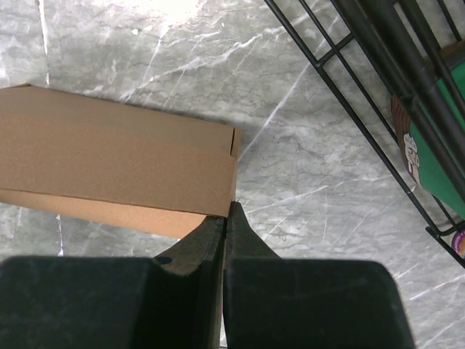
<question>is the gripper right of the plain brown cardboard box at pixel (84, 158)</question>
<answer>Yes</answer>
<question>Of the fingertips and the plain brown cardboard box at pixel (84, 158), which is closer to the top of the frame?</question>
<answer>The plain brown cardboard box at pixel (84, 158)</answer>
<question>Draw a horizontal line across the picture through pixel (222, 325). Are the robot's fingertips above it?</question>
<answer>Yes</answer>
